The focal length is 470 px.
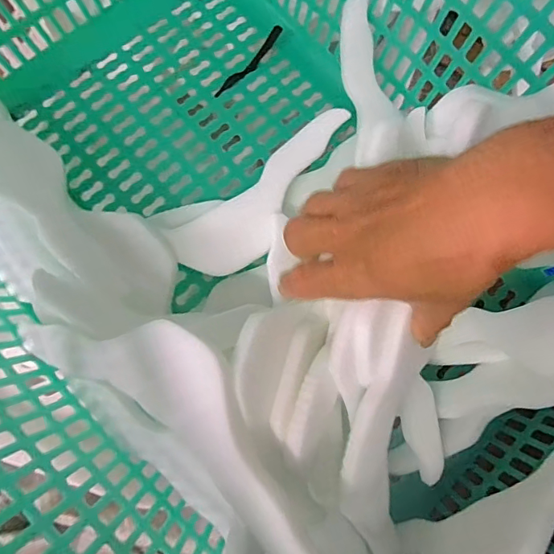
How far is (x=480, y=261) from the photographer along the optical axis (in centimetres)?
20.2

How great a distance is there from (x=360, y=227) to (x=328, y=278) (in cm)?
3.7

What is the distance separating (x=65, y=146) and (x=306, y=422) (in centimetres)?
31.4

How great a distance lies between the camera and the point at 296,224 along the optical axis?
291 mm

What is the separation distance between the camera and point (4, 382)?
313 millimetres

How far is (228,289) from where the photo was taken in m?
0.401

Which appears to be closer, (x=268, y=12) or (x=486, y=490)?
(x=486, y=490)

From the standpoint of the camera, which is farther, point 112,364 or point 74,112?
point 74,112

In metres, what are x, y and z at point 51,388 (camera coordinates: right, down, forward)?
(-0.154, 0.076, 0.349)

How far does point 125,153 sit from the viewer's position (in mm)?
421

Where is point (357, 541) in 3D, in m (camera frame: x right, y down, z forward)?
(0.058, 0.184, 0.338)

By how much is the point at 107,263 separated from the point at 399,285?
0.767 ft

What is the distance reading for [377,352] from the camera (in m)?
0.296

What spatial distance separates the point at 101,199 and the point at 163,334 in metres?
0.169

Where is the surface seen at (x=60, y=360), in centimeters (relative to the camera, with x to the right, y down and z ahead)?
(-14.5, 5.5, 33.9)

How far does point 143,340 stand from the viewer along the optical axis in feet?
1.029

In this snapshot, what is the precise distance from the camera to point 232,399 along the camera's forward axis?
28.6 centimetres

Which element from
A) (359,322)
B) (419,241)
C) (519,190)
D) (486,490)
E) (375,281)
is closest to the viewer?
(519,190)

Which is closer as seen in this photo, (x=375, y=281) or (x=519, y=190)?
(x=519, y=190)

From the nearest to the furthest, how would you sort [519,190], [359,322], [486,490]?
[519,190] → [359,322] → [486,490]

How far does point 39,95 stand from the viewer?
0.439 meters

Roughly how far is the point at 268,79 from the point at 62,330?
0.279m

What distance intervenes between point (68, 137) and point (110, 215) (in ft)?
0.346
